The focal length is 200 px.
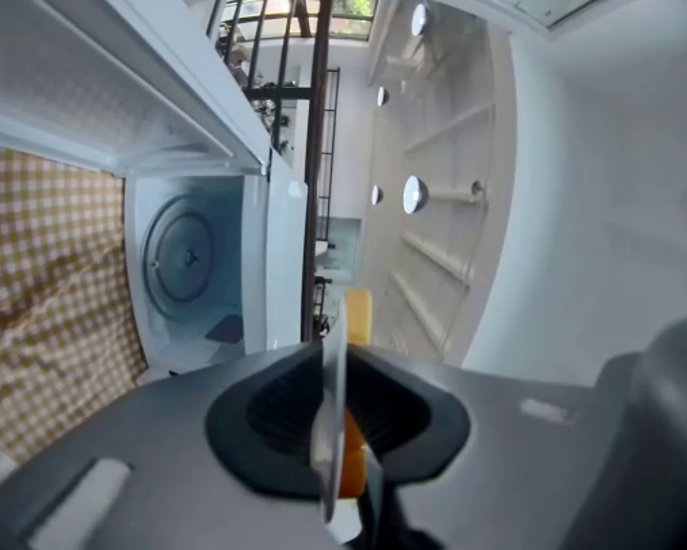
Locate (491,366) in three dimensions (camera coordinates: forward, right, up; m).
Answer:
(1.622, 1.348, -0.865)

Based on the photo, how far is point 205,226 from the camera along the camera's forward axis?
0.369 meters

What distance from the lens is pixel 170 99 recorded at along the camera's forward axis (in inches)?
2.49

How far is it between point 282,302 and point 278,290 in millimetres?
36

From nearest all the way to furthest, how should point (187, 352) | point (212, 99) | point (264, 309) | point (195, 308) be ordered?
point (212, 99) < point (264, 309) < point (187, 352) < point (195, 308)

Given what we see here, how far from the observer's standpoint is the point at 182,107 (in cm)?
7.3

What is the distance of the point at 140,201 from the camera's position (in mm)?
199

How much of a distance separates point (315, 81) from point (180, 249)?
1.017 m

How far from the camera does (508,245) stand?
1.177 m

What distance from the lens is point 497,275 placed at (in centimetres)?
125.6

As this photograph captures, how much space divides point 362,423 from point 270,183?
217mm

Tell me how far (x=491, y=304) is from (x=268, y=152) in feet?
5.507

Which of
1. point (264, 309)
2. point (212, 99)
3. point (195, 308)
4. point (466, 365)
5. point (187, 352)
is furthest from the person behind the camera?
point (466, 365)

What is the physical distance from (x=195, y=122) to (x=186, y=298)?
14.07 inches

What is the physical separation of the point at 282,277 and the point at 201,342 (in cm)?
21.3

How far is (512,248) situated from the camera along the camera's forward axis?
3.897 ft

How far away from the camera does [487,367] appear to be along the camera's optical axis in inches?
63.90

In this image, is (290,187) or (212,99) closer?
(212,99)

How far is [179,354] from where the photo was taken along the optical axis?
0.943ft

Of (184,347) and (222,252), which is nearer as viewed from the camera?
(184,347)

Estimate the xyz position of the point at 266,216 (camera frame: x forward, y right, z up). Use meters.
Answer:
(0.203, -0.083, 0.063)

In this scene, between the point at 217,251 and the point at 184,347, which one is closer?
the point at 184,347

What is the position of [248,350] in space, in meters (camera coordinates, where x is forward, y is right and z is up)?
(0.248, -0.122, -0.102)
